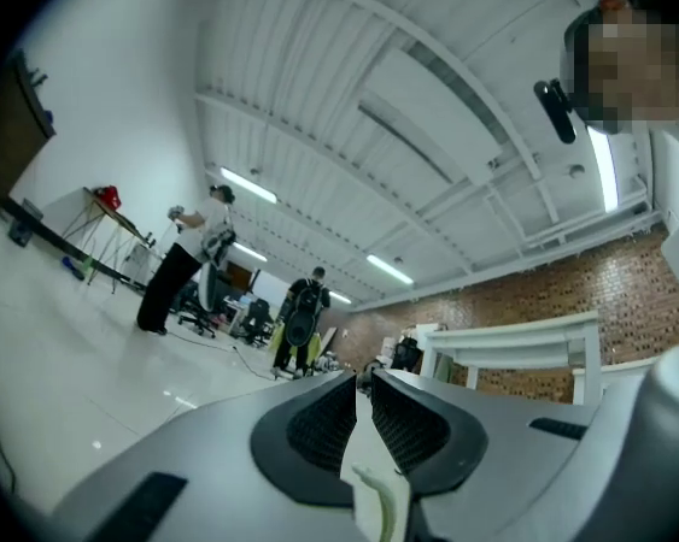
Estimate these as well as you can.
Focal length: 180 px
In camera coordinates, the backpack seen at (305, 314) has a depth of 2.42 metres.
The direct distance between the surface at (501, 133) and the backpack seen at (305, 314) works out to 3.26 metres.
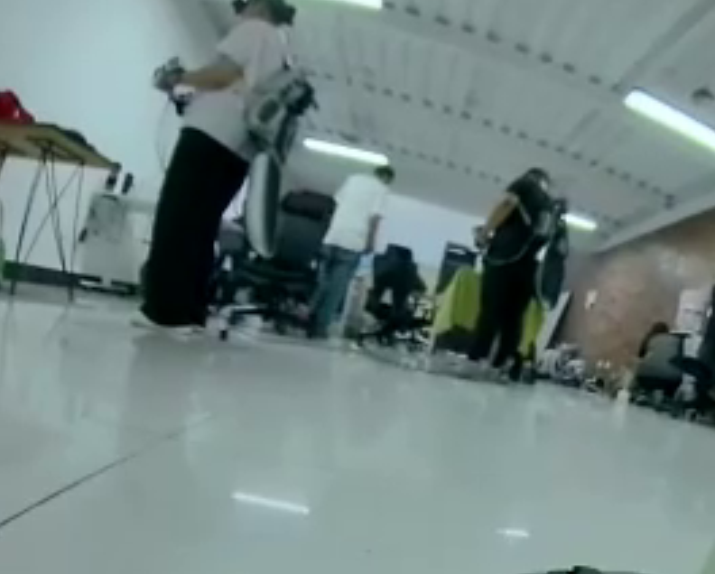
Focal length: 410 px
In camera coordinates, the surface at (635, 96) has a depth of 2.72 metres.
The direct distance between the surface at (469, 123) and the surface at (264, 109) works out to 3.72 metres.
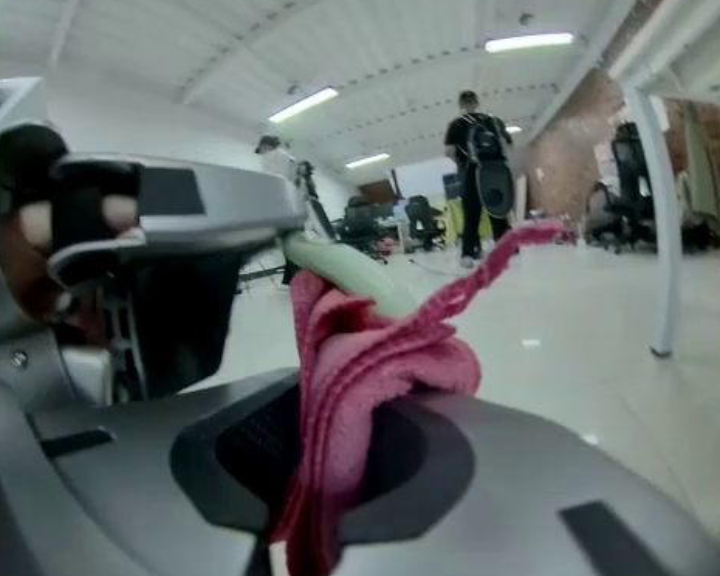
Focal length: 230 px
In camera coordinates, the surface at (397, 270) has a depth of 2.78 metres.
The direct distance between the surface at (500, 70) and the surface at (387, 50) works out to 2.06 metres.
